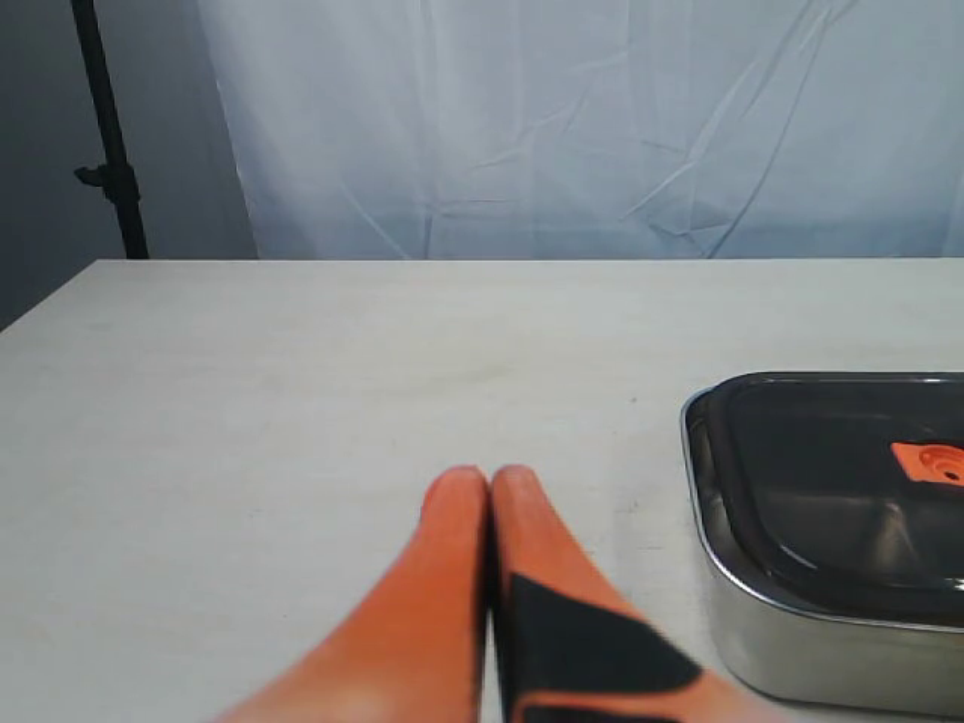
Operator: How much approach distance remains between the fingertips and the lid @ column 841, row 466? Tell me briefly.
Robot: About 17.5 cm.
Operator: Is the lid @ column 841, row 466 positioned to the left or right of the gripper in this frame? Tell me briefly.
Robot: Right for the lid @ column 841, row 466.
